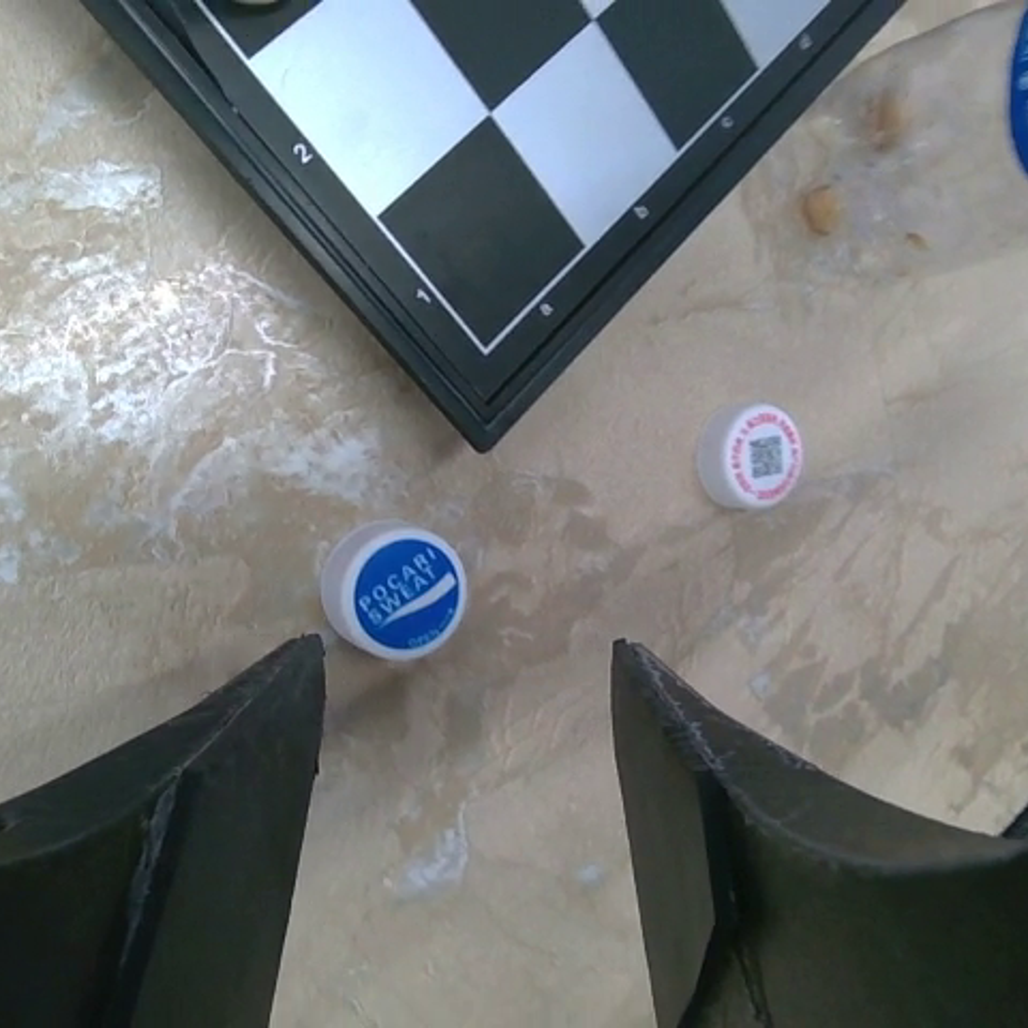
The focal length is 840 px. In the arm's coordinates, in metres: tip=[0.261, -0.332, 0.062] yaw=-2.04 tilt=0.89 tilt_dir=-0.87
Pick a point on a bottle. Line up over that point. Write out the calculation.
Bottle: at (1018, 118)
Spot straight below the gripper: (396, 625)
Error right in the picture ≈ 0.125 m
Error up in the picture ≈ 0.112 m
Picture right, in the arm's axes = (cos(yaw), sin(yaw)) = (cos(-2.04), sin(-2.04)) = (-0.452, -0.892)
Picture up, in the arm's axes = (-sin(yaw), cos(yaw)) = (0.892, -0.452)
Move = error right × picture right + error up × picture up = 0.125 × (-0.452, -0.892) + 0.112 × (0.892, -0.452) = (0.043, -0.162) m
New position = tip + move = (0.261, -0.332) + (0.043, -0.162) = (0.304, -0.494) m
Length of the move = √(0.043² + (-0.162)²) = 0.168 m
Lined up to begin with (within 0.02 m)? 0.168 ≥ 0.02, so no
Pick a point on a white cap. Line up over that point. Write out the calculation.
White cap: at (750, 455)
Spot straight below the gripper: (396, 625)
Error right in the picture ≈ 0.102 m
Error up in the picture ≈ 0.039 m
Picture right, in the arm's axes = (cos(yaw), sin(yaw)) = (cos(-2.04), sin(-2.04)) = (-0.452, -0.892)
Picture up, in the arm's axes = (-sin(yaw), cos(yaw)) = (0.892, -0.452)
Move = error right × picture right + error up × picture up = 0.102 × (-0.452, -0.892) + 0.039 × (0.892, -0.452) = (-0.011, -0.109) m
New position = tip + move = (0.261, -0.332) + (-0.011, -0.109) = (0.250, -0.441) m
Length of the move = √((-0.011)² + (-0.109)²) = 0.110 m
Lined up to begin with (within 0.02 m)? 0.110 ≥ 0.02, so no
